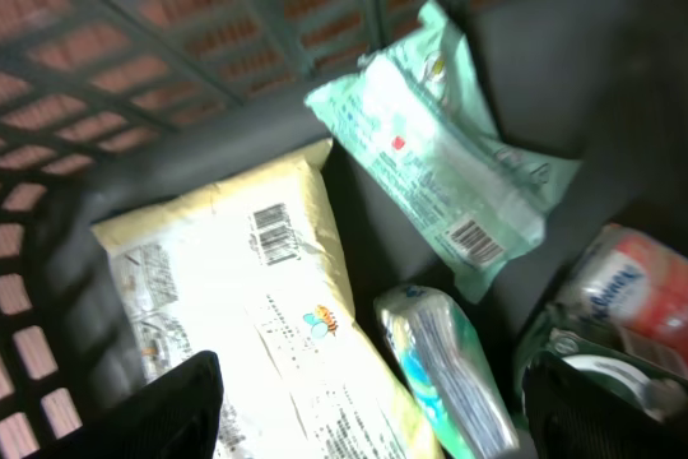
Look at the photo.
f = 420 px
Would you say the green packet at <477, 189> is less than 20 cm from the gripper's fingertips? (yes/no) Yes.
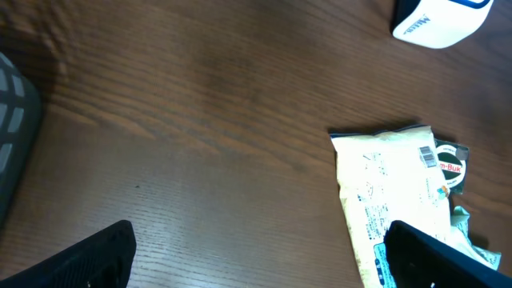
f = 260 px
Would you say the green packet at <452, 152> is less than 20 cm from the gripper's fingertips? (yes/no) No.
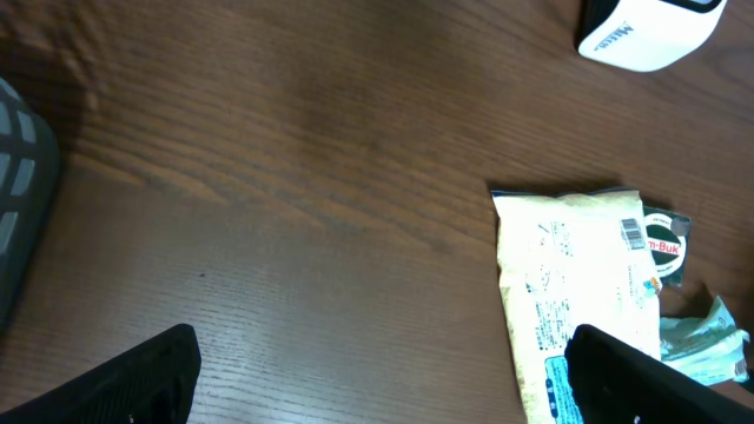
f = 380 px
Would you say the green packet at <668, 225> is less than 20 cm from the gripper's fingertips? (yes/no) No.
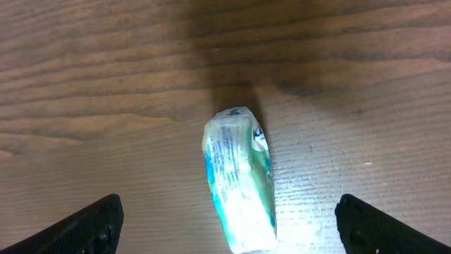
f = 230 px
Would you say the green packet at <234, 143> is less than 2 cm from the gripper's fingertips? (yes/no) No.
